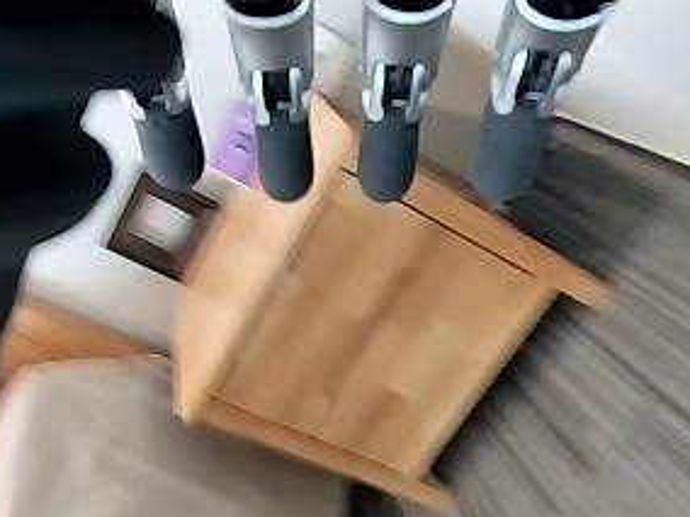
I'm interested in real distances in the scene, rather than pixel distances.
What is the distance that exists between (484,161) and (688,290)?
2.394 ft

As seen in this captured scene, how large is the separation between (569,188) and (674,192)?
6.61 inches

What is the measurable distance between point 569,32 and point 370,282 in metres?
0.734

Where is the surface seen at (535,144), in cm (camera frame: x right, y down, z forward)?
(3.9, -2.3, 16.3)

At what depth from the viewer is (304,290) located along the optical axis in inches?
33.08

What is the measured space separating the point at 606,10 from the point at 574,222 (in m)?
0.924

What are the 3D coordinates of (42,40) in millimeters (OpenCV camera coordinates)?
(-22, -16, 56)

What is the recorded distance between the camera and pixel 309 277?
836mm

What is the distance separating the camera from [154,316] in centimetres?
116.8

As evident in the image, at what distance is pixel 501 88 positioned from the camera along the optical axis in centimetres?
14.7

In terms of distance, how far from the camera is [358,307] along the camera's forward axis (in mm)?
865

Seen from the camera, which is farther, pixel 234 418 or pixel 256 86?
pixel 234 418

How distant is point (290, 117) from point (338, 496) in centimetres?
93.1

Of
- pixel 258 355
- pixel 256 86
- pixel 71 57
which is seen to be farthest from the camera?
pixel 258 355

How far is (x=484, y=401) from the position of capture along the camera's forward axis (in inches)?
39.03

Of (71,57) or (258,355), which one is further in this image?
(258,355)

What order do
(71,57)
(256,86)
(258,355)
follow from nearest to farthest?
1. (71,57)
2. (256,86)
3. (258,355)

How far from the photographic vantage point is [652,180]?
3.084ft

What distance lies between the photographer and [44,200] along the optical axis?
65 millimetres

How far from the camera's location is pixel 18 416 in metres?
0.881

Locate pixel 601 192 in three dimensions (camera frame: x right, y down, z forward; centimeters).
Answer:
(32.0, -8.1, 100.0)

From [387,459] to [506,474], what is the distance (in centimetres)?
14.7
